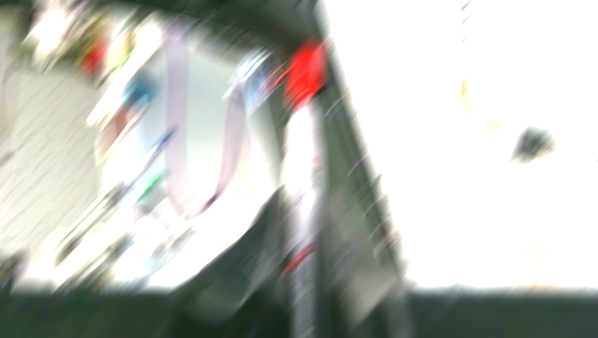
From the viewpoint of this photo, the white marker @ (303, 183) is fifteen centimetres away.
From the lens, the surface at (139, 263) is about seventy-seven centimetres away.
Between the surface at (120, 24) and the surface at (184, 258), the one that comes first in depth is the surface at (184, 258).
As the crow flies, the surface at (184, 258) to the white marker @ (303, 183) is fifty-seven centimetres.
